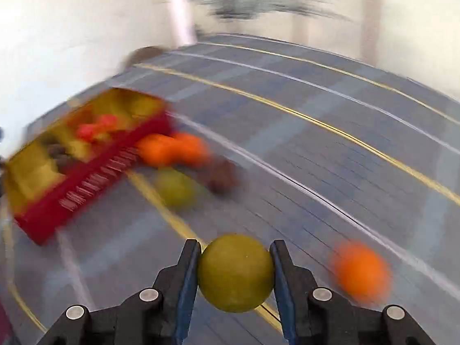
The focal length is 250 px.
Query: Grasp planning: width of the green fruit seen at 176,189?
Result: 0.040 metres or so.
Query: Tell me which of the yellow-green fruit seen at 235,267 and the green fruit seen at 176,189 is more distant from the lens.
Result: The green fruit, I'd say.
